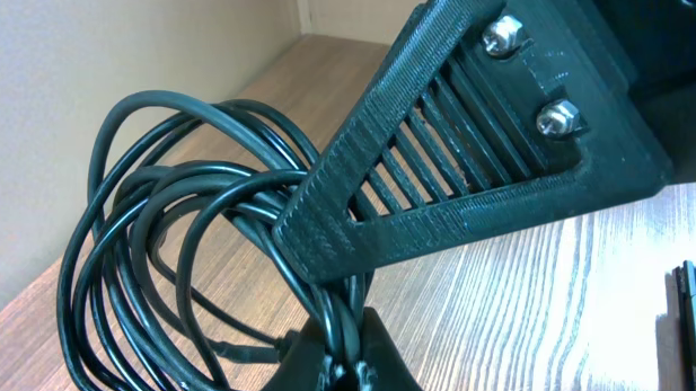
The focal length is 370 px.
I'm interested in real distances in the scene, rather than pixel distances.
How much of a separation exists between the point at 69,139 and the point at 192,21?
0.272 metres

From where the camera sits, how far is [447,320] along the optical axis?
40.4cm

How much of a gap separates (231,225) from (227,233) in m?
0.014

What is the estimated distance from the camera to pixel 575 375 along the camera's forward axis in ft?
1.175

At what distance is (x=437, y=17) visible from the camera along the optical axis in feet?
0.246

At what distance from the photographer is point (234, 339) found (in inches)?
16.09

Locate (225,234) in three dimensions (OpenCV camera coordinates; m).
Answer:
(-0.171, 0.055, 0.505)

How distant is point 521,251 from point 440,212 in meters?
0.428

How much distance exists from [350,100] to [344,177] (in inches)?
24.99

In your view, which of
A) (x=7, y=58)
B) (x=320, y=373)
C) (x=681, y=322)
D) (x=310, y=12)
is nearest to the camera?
(x=320, y=373)

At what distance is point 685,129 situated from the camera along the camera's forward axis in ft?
0.229

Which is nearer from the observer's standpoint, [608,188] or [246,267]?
[608,188]

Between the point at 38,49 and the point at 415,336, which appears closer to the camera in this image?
the point at 415,336

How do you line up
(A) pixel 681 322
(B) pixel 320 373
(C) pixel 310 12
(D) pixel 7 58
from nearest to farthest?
(B) pixel 320 373
(A) pixel 681 322
(D) pixel 7 58
(C) pixel 310 12

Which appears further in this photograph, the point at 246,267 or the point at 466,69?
the point at 246,267

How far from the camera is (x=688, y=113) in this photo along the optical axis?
0.224ft

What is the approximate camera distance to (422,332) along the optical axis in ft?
1.304

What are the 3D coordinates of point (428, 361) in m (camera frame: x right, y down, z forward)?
(0.083, 0.173, 0.378)

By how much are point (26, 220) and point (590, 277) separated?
708 millimetres

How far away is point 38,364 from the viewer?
408 millimetres

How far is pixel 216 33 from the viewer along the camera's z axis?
659mm

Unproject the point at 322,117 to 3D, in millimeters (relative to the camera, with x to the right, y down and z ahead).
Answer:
(-47, -140, 660)

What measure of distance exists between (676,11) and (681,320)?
46.2cm
